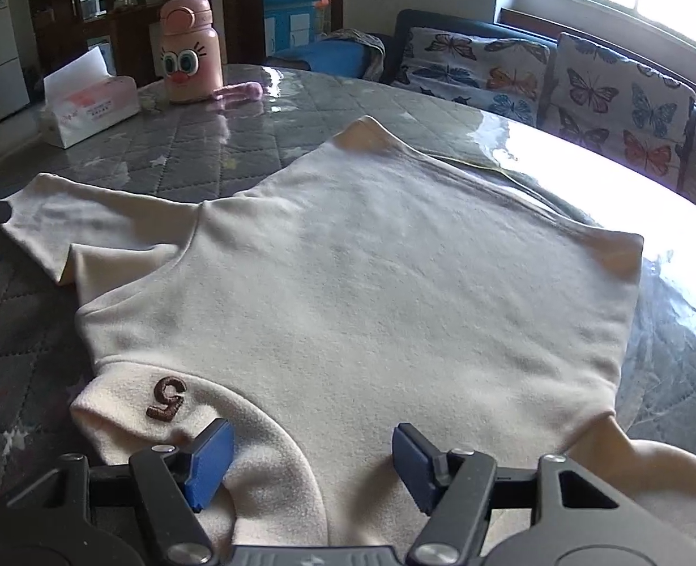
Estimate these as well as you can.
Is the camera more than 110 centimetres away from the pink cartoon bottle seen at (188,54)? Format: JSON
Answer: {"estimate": false}
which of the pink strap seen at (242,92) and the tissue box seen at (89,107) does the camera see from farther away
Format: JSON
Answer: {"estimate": "pink strap"}
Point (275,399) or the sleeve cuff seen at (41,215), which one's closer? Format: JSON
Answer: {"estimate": "point (275,399)"}
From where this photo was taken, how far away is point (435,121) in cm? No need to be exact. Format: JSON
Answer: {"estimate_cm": 47}
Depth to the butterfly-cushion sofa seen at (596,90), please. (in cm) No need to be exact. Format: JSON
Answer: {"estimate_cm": 131}
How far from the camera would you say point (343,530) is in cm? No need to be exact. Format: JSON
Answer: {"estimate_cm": 14}
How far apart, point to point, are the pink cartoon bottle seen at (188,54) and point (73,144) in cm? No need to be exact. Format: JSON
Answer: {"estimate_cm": 18}
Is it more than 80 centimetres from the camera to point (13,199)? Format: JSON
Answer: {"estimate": false}
